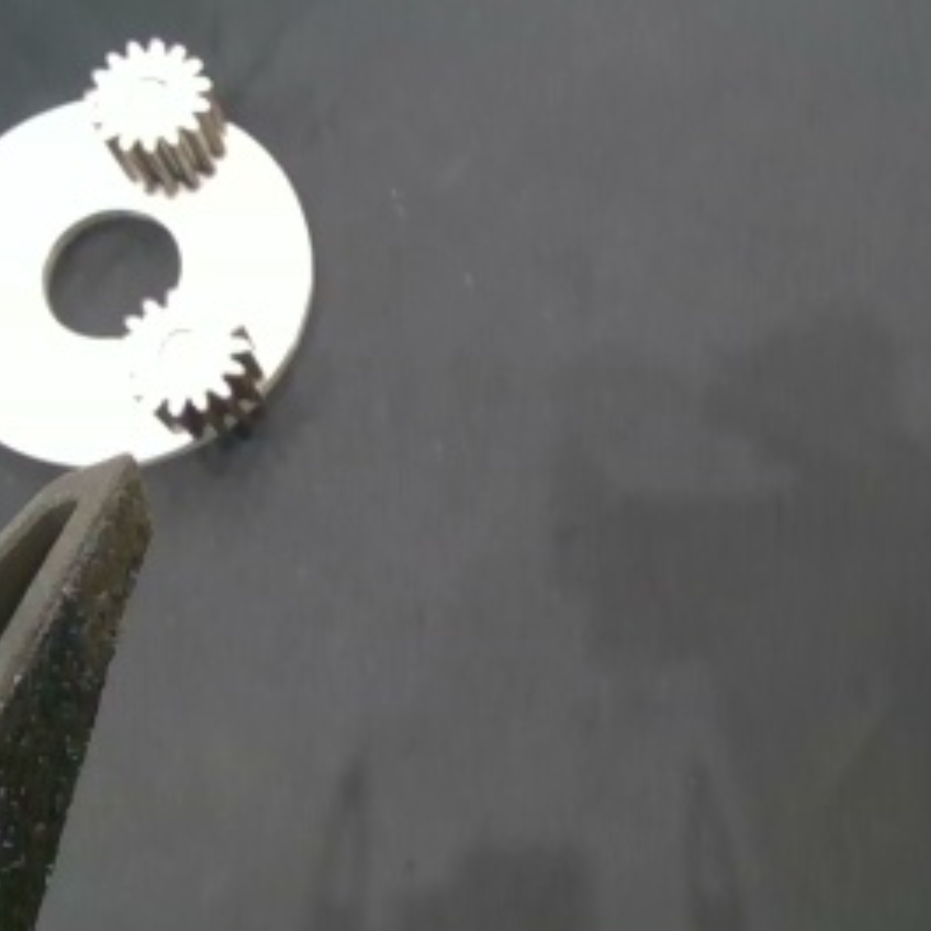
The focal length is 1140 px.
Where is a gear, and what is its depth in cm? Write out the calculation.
Pixel: (159, 117)
Opposite edges: (109, 142), (213, 91)
Apparent size = √((213 - 109)² + (142 - 91)²) = 116 px
Physical size ≈ 3.8 cm
Distance from the camera = focal length · physical size / apparent size = 1140 · 3.8 / 116 = 37.3 cm
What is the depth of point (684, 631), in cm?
36.3
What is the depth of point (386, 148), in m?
0.41
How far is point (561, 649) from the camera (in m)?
0.36
